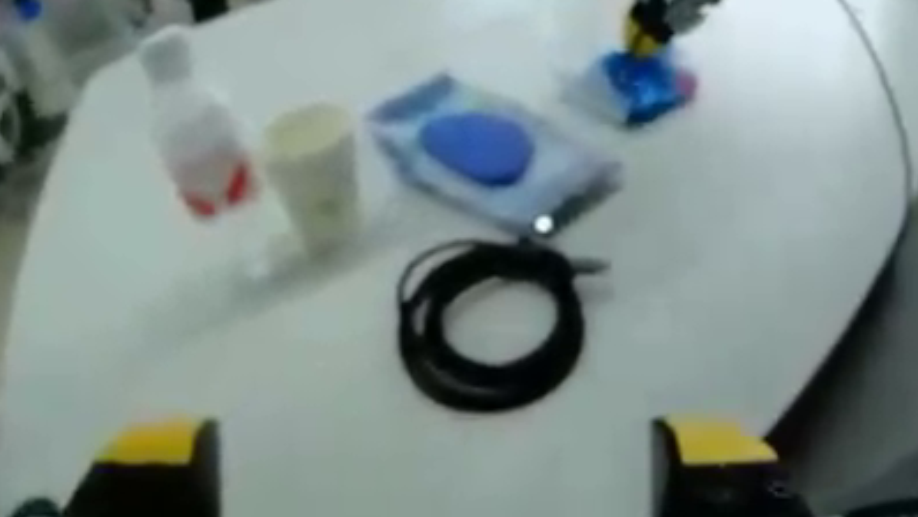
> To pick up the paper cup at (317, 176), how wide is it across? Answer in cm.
Approx. 5.8 centimetres.
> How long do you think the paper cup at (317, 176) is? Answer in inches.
Approx. 4.0 inches.
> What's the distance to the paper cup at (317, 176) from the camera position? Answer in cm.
Approx. 30.2 centimetres.
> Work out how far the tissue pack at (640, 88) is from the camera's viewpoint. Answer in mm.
Approx. 432 millimetres.
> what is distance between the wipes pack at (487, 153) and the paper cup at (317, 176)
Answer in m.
Approx. 0.149 metres.
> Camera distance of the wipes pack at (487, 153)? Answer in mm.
Approx. 389 millimetres.
